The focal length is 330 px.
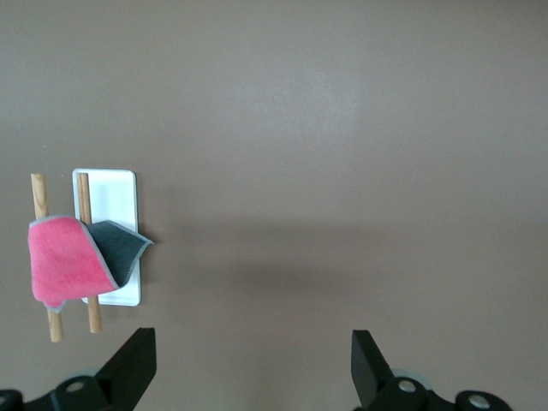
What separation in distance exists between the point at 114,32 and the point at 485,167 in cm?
62.4

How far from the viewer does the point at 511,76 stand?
495 millimetres

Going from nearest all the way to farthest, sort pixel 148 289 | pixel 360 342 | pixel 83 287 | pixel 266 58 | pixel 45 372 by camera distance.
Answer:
pixel 360 342 → pixel 83 287 → pixel 266 58 → pixel 148 289 → pixel 45 372

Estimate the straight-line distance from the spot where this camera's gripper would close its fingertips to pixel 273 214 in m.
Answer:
0.392

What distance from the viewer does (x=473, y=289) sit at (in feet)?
1.817

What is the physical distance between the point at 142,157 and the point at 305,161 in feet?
0.884

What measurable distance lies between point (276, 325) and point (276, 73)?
0.424 meters

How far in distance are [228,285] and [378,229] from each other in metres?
0.273

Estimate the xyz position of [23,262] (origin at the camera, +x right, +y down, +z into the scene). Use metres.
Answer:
(-0.459, 0.097, 0.596)

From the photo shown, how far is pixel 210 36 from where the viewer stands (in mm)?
512

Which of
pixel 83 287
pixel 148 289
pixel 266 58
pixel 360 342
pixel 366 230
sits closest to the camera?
pixel 360 342

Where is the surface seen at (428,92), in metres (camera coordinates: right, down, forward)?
(0.233, -0.180, 0.506)

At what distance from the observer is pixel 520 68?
492 mm

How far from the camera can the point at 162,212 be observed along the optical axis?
56.4cm

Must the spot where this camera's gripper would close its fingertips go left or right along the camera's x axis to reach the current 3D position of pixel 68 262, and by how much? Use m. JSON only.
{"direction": "left", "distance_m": 0.274}

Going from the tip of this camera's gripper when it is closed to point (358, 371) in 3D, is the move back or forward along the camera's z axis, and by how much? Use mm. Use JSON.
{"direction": "back", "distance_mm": 22}

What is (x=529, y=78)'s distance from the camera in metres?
0.493

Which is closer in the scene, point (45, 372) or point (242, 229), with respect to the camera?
point (242, 229)

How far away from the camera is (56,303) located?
1.514 feet

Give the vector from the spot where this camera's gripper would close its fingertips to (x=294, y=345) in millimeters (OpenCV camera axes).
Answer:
(42, 181, 427)

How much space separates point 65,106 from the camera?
21.40 inches

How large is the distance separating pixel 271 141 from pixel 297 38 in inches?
6.35

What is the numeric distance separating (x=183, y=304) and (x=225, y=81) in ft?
1.268

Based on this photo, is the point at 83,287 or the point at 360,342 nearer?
the point at 360,342

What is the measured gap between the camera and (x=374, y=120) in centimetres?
51.7

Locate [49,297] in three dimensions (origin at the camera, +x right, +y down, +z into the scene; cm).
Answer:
(-31.3, 12.2, 45.3)

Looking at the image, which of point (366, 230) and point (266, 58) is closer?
point (266, 58)
